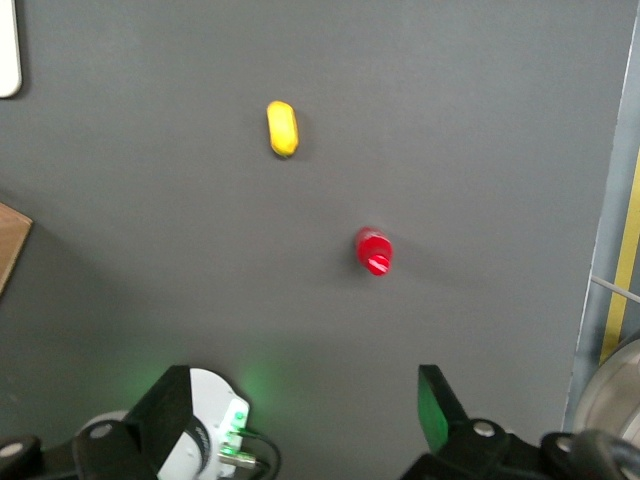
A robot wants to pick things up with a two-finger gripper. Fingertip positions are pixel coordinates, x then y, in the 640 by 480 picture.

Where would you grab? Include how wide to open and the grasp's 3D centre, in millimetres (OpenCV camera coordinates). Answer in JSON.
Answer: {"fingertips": [[266, 132], [303, 127]], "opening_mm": 61, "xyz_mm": [-64, -177, 617]}

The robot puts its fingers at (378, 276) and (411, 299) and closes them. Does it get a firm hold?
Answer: No

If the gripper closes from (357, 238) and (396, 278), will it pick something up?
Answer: Yes

